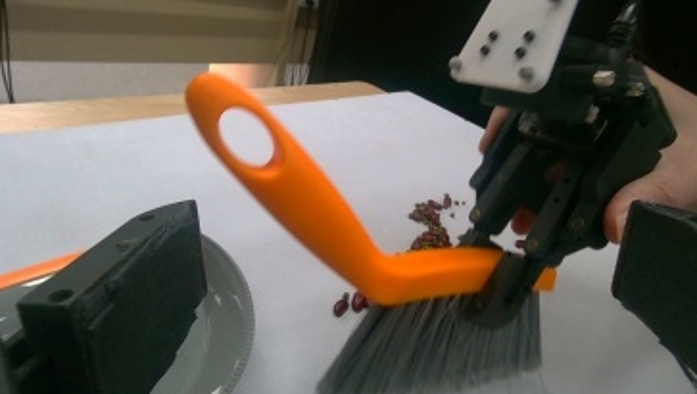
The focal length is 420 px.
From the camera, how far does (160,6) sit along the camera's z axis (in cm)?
146.8

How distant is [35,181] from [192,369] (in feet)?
0.656

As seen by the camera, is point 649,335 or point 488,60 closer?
point 488,60

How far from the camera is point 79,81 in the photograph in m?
1.427

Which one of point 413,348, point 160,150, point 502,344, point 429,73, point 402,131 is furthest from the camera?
point 429,73

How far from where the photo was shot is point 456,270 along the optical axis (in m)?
0.191

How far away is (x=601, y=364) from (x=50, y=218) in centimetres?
38.3

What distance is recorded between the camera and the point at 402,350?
0.197 m

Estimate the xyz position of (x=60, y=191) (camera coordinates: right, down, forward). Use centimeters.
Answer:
(-20.3, -0.4, 30.0)

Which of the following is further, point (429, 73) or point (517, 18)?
point (429, 73)

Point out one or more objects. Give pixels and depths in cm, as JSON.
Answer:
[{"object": "pan", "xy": [216, 312], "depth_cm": 22.8}, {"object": "bristles", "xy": [427, 348], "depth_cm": 20.3}]

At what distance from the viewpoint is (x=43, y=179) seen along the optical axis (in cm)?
30.6

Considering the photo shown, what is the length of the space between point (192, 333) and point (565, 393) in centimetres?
22.5

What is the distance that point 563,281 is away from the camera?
357 mm

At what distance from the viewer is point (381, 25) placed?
135.6 centimetres

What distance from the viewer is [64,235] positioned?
264 millimetres

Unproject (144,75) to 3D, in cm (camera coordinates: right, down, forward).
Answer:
(-74.4, -44.3, 156.2)

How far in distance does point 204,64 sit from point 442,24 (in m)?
0.987
